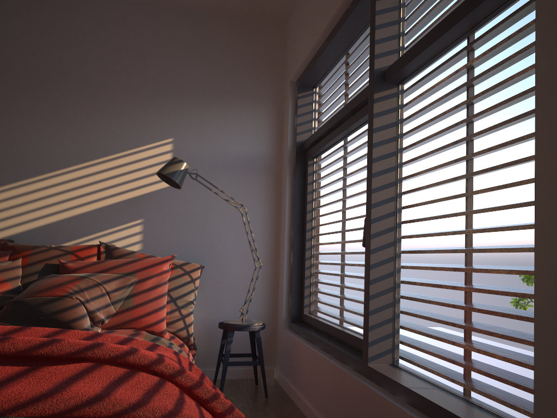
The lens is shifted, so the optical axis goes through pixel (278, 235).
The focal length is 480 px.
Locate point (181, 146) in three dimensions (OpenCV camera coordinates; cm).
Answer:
(-76, -70, 378)

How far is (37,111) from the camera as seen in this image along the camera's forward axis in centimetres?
356

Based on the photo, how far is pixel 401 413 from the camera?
1.76m

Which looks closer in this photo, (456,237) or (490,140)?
(490,140)

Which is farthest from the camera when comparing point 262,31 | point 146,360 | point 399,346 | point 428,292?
point 262,31

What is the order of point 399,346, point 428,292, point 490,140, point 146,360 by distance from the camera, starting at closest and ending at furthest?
point 490,140, point 146,360, point 428,292, point 399,346

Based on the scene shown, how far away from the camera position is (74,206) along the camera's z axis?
3587 millimetres

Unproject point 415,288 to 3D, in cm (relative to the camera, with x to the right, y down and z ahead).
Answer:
(58, 22, 205)

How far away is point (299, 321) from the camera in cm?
366

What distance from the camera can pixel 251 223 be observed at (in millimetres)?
3868

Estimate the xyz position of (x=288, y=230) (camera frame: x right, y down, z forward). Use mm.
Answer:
(78, -39, 3735)

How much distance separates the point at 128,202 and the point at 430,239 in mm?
2475

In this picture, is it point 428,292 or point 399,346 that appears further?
point 399,346

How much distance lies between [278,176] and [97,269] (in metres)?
1.60

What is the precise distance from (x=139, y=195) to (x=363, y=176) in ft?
6.03

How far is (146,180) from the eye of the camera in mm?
3707

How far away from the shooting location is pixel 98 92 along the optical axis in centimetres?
366

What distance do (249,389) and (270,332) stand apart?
535mm

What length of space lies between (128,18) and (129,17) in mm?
13

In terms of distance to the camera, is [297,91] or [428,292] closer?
[428,292]

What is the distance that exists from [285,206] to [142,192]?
1105 mm

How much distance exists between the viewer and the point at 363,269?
2.63 m

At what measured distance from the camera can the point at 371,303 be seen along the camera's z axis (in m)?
2.22
